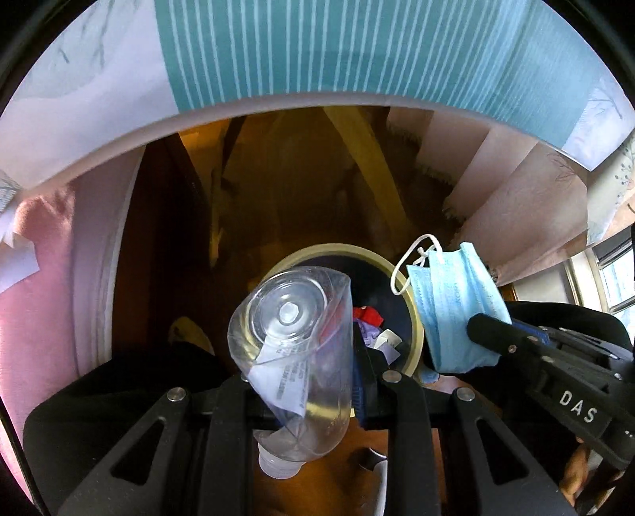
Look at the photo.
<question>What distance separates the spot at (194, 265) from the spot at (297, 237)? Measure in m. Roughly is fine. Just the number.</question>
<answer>0.29</answer>
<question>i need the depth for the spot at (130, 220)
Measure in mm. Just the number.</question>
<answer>354</answer>
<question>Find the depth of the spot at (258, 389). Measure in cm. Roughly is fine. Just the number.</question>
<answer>7</answer>
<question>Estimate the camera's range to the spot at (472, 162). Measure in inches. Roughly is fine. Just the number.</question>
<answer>18</answer>
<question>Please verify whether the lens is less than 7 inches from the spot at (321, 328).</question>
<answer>yes</answer>
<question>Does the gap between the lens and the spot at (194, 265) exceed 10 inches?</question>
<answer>yes</answer>
